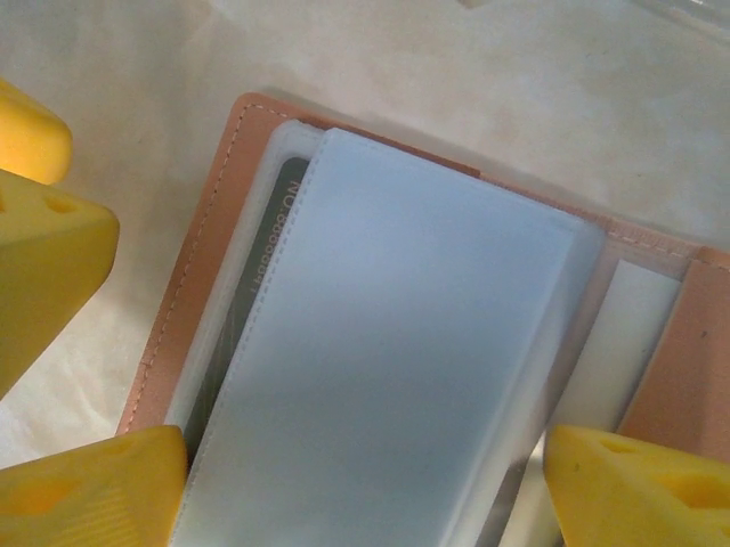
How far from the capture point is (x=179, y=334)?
10.8 cm

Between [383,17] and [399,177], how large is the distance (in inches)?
1.77

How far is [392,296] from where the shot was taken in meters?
0.09

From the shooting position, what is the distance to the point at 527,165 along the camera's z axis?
3.85 inches

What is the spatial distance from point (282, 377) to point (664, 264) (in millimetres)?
81

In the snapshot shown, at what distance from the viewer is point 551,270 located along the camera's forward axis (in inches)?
3.28

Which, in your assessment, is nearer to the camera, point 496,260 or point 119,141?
point 496,260

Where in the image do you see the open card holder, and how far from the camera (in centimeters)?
(200, 285), 10.6 centimeters

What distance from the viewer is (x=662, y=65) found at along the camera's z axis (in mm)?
93

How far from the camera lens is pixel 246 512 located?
8.8cm

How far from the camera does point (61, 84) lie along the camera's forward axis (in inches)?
4.73

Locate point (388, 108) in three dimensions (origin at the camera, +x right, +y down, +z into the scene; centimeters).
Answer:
(0.5, -3.9, 10.4)

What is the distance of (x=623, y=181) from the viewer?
3.70 inches

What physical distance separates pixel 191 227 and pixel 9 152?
4.2 cm

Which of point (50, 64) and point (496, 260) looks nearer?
point (496, 260)

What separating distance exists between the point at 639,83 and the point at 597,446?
2.93 inches

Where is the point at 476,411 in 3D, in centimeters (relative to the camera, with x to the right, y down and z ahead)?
(2.1, 2.6, 8.6)
